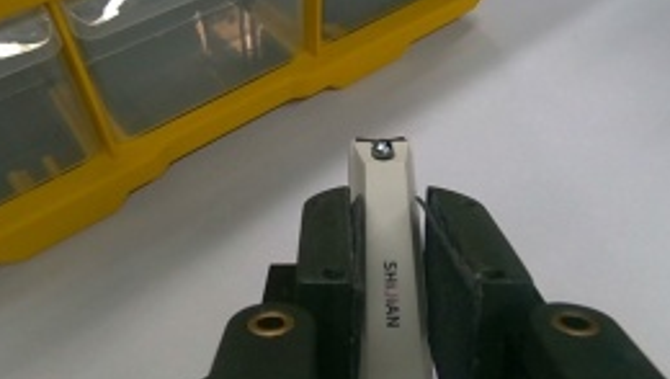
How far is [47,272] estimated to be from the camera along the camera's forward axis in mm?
252

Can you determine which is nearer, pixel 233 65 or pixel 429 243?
pixel 429 243

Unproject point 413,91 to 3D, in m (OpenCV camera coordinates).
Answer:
(0.047, -0.058, 0.336)

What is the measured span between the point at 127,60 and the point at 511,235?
7.67 inches

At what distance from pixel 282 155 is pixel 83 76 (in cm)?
10.9

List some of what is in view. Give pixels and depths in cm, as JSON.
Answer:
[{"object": "nail clipper", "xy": [390, 320], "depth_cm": 8.4}]

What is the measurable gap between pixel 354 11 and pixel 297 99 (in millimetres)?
59

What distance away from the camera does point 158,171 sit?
276 mm

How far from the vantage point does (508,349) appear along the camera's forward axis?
0.246 feet

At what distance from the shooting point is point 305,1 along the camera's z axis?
289 millimetres

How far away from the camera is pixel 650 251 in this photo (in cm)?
27.1

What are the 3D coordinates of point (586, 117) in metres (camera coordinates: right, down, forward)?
(0.147, -0.042, 0.328)

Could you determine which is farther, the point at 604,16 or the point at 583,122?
the point at 604,16

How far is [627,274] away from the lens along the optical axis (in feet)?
0.860

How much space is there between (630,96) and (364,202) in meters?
0.310

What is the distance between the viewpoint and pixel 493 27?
1.245ft

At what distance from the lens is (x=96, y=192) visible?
25.6 centimetres

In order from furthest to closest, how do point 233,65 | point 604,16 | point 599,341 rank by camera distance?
point 604,16 > point 233,65 > point 599,341
